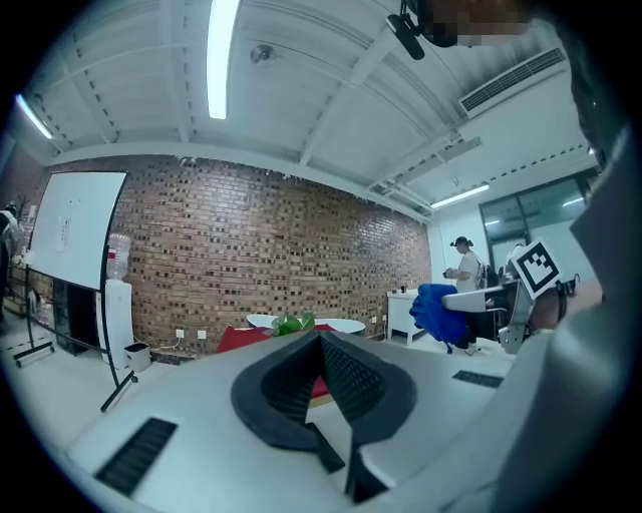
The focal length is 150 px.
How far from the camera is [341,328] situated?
191.9cm

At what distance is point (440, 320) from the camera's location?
232 mm

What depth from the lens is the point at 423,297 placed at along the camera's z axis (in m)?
0.295

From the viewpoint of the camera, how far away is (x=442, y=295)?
0.880 ft

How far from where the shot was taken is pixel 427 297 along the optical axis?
284 millimetres

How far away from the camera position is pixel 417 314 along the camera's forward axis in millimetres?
300
